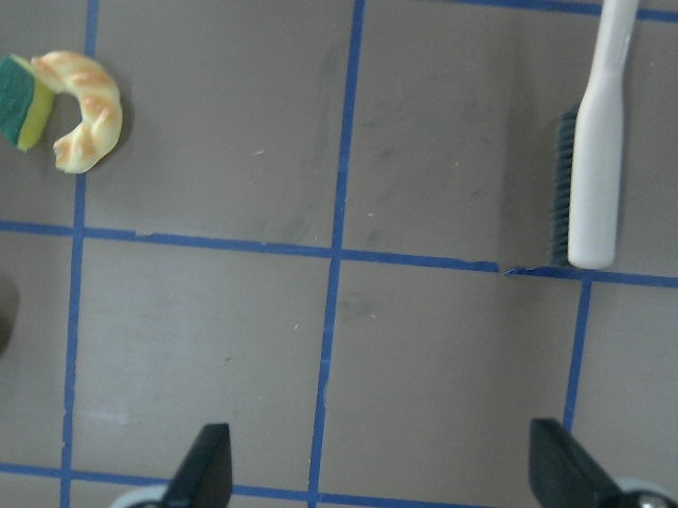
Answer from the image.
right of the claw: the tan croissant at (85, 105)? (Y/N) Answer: N.
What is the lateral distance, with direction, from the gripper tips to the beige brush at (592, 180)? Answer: 19.0 cm to the right.
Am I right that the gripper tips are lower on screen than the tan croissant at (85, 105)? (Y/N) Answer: Y.
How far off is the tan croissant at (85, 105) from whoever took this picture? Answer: ~43.2 cm.
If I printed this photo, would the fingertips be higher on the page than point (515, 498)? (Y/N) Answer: Y.
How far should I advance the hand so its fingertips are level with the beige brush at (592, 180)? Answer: ~25.2 cm.
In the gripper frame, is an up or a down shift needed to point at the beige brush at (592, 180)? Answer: Up.
